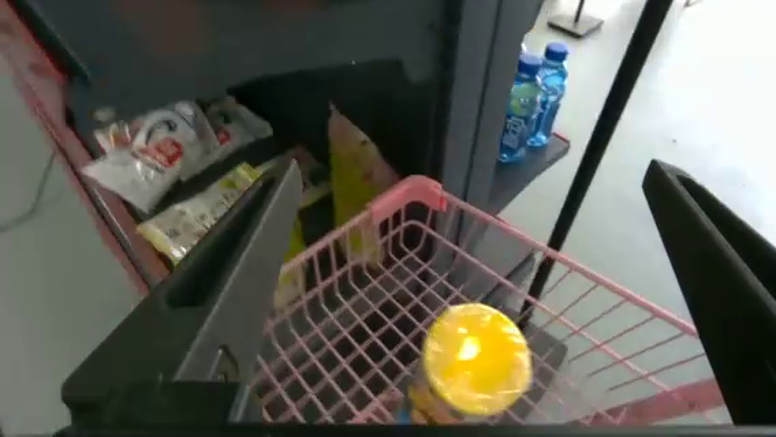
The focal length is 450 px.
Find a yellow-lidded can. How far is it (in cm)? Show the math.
Pixel: (474, 350)
Opposite edges: (422, 362), (530, 362)
Span in pixels = 530 − 422 = 108 px
True span ≈ 7.5 cm
Depth = focal length × true span ÷ span in pixels = 450 × 7.5 ÷ 108 = 31.2 cm
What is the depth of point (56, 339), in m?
1.051
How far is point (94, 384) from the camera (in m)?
0.064
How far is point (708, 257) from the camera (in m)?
0.091
